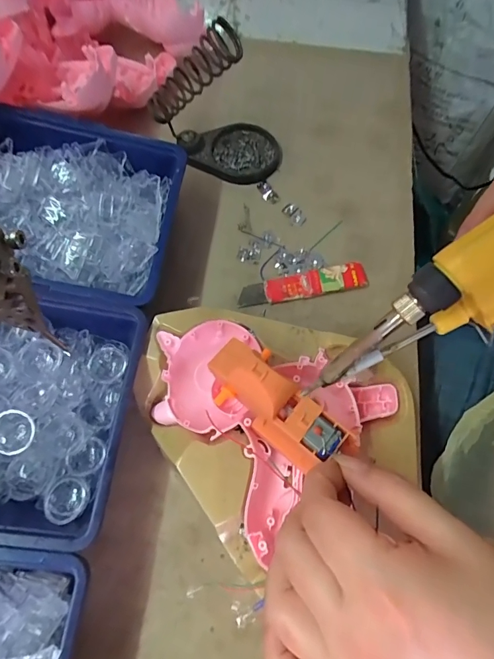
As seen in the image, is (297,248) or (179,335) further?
(297,248)

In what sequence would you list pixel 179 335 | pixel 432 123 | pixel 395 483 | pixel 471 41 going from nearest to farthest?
pixel 395 483
pixel 179 335
pixel 471 41
pixel 432 123

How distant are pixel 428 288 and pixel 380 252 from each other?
195 millimetres

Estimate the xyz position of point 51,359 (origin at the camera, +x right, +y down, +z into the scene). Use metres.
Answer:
(-0.125, 0.019, 0.255)

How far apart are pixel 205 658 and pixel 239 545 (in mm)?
76

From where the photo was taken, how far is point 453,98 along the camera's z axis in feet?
2.28

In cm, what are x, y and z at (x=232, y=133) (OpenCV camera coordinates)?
(-1.4, -18.9, 38.4)

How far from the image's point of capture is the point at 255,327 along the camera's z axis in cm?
26.6

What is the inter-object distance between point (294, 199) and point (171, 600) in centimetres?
32.2

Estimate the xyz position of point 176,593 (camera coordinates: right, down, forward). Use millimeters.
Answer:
(-45, 166, 251)

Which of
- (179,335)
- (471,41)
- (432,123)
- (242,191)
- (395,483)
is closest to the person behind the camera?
(395,483)

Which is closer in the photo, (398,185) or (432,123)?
(398,185)

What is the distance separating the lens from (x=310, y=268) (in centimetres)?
34.0

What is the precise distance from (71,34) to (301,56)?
22.8cm

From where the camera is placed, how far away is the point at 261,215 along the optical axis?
1.171 ft

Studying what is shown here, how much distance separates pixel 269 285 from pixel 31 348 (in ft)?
0.59

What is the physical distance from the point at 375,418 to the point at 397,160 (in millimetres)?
256

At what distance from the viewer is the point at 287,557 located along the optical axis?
0.547 ft

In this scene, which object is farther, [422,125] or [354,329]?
[422,125]

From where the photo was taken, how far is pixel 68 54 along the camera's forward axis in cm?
38.5

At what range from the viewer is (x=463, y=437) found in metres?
0.36

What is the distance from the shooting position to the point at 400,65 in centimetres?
41.8

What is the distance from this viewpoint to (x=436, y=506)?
0.17 metres
